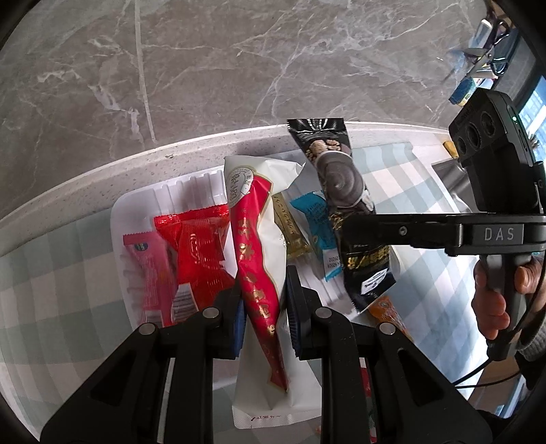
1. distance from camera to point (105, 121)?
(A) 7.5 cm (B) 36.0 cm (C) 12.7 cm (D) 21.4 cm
C
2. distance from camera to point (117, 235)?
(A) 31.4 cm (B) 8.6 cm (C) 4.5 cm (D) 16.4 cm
D
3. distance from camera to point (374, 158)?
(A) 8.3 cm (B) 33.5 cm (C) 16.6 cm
B
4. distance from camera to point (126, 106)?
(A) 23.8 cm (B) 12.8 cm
B
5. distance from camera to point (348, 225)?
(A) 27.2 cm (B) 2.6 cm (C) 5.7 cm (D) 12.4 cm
D
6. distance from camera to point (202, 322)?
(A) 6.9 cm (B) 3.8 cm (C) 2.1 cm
A
